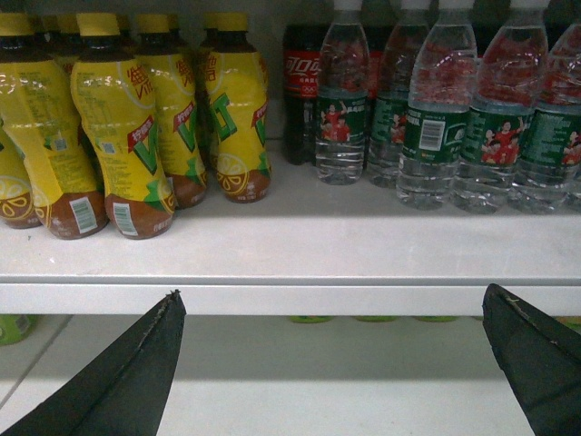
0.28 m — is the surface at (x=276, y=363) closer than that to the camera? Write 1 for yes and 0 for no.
0
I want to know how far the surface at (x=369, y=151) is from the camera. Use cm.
Looks like 48.7 cm.
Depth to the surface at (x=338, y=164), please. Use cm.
Roughly 48.1 cm from the viewpoint.
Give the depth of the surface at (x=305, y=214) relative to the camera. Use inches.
Depth: 16.9 in.
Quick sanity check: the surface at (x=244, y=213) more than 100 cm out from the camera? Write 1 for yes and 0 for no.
0
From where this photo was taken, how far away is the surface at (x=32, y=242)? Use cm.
Depth: 37.4 cm.
